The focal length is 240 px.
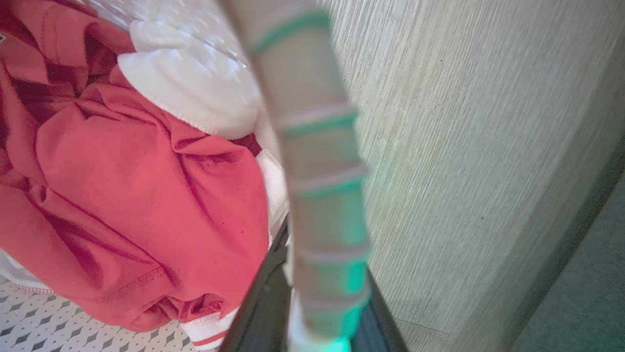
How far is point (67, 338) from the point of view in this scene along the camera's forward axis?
0.593ft
